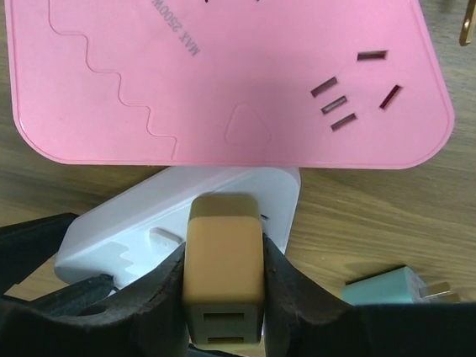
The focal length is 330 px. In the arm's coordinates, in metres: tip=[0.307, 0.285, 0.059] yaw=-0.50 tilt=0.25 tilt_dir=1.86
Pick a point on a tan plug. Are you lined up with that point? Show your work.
Tan plug: pixel (223, 260)
Going straight down, the gripper lands at: (228, 245)
Error right in the image ≈ 0.006 m
Error up in the image ≈ 0.025 m (measured parallel to the ground, though from here the point appears below the landing spot)
Image right, in the arm's axes = (cos(yaw), sin(yaw)) = (cos(-0.50), sin(-0.50)) = (0.878, -0.479)
Image up, in the arm's axes = (-sin(yaw), cos(yaw)) = (0.479, 0.878)
Move = error right × image right + error up × image up = 0.006 × (0.878, -0.479) + 0.025 × (0.479, 0.878) = (0.017, 0.019) m
Goal = tip + move = (0.307, 0.285) + (0.017, 0.019) = (0.324, 0.304) m
Distance to move = √(0.017² + 0.019²) = 0.025 m
Lined up (within 0.02 m)? 0.025 ≥ 0.02, so no
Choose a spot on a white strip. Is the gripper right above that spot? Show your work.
White strip: pixel (138, 230)
Going straight down, the gripper lands at: (228, 245)
Error right in the image ≈ -0.039 m
Error up in the image ≈ 0.007 m
Image right, in the arm's axes = (cos(yaw), sin(yaw)) = (cos(-0.50), sin(-0.50)) = (0.878, -0.479)
Image up, in the arm's axes = (-sin(yaw), cos(yaw)) = (0.479, 0.878)
Move = error right × image right + error up × image up = -0.039 × (0.878, -0.479) + 0.007 × (0.479, 0.878) = (-0.031, 0.025) m
Goal = tip + move = (0.307, 0.285) + (-0.031, 0.025) = (0.276, 0.310) m
Distance to move = √((-0.031)² + 0.025²) = 0.040 m
Lined up (within 0.02 m)? 0.040 ≥ 0.02, so no
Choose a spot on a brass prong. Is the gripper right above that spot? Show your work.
Brass prong: pixel (471, 18)
Going straight down, the gripper lands at: (228, 245)
Error right in the image ≈ 0.076 m
Error up in the image ≈ 0.087 m
Image right, in the arm's axes = (cos(yaw), sin(yaw)) = (cos(-0.50), sin(-0.50)) = (0.878, -0.479)
Image up, in the arm's axes = (-sin(yaw), cos(yaw)) = (0.479, 0.878)
Move = error right × image right + error up × image up = 0.076 × (0.878, -0.479) + 0.087 × (0.479, 0.878) = (0.108, 0.040) m
Goal = tip + move = (0.307, 0.285) + (0.108, 0.040) = (0.415, 0.325) m
Distance to move = √(0.108² + 0.040²) = 0.115 m
Lined up (within 0.02 m)? 0.115 ≥ 0.02, so no
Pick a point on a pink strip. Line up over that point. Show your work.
Pink strip: pixel (222, 74)
Going straight down, the gripper lands at: (228, 245)
Error right in the image ≈ 0.004 m
Error up in the image ≈ 0.078 m
Image right, in the arm's axes = (cos(yaw), sin(yaw)) = (cos(-0.50), sin(-0.50)) = (0.878, -0.479)
Image up, in the arm's axes = (-sin(yaw), cos(yaw)) = (0.479, 0.878)
Move = error right × image right + error up × image up = 0.004 × (0.878, -0.479) + 0.078 × (0.479, 0.878) = (0.041, 0.067) m
Goal = tip + move = (0.307, 0.285) + (0.041, 0.067) = (0.348, 0.352) m
Distance to move = √(0.041² + 0.067²) = 0.079 m
Already lined up (within 0.02 m)? 0.079 ≥ 0.02, so no
